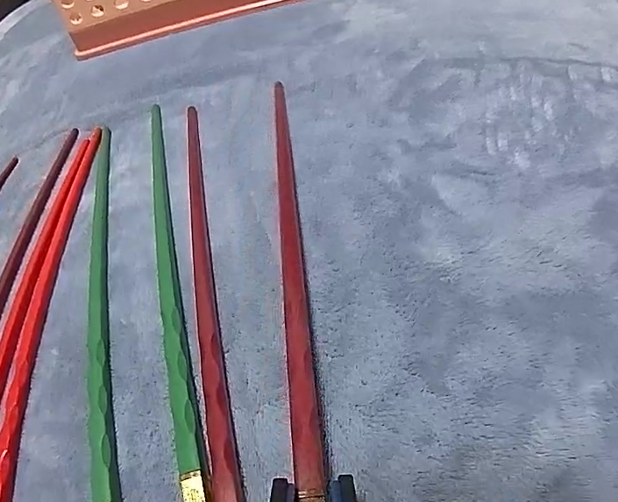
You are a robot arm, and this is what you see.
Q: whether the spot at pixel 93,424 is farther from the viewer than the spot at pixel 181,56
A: No
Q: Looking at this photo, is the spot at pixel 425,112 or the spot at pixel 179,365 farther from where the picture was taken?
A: The spot at pixel 425,112
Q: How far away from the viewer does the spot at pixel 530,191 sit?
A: 183 mm
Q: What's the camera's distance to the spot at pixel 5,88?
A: 378 mm
